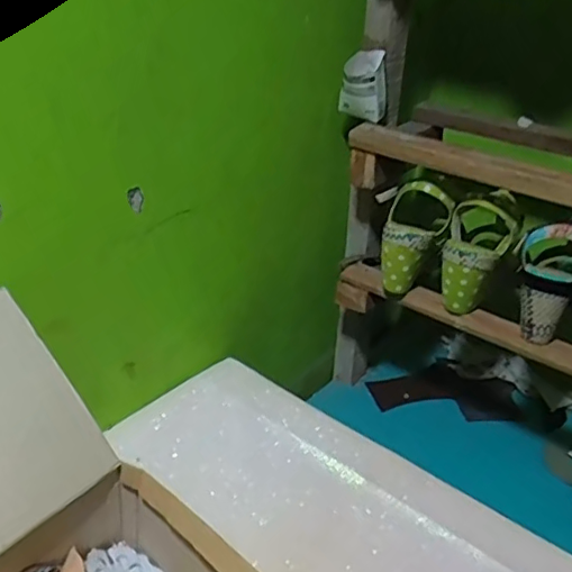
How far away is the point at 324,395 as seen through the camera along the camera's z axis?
104.8 centimetres

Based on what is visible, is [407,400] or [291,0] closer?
[291,0]

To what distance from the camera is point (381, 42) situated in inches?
31.22

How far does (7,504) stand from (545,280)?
559 mm

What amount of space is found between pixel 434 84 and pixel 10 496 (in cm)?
86.7

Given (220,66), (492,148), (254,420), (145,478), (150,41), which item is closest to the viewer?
(145,478)

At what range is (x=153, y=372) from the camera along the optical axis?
0.767 meters

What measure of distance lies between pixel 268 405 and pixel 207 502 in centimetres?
15.0

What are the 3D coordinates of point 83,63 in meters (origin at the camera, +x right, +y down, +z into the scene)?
(-0.182, -0.200, 0.577)

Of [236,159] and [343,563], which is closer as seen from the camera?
[343,563]

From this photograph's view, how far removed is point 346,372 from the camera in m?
1.031

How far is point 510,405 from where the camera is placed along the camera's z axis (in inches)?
39.85

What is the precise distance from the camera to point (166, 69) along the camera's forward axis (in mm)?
637

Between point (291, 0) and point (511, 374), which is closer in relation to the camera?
point (291, 0)

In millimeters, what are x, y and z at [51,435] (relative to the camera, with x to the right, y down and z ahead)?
(-196, 125, 532)

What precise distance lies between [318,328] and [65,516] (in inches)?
21.57

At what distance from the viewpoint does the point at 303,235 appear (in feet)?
2.946

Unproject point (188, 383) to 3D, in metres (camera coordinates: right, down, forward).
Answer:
(-0.124, 0.124, 0.809)

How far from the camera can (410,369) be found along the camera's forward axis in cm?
113.2

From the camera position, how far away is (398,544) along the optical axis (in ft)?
2.035

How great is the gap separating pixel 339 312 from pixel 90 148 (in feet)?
1.594

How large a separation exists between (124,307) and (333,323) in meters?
0.412

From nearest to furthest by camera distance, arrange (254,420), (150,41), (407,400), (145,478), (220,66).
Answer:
(145,478)
(150,41)
(220,66)
(254,420)
(407,400)
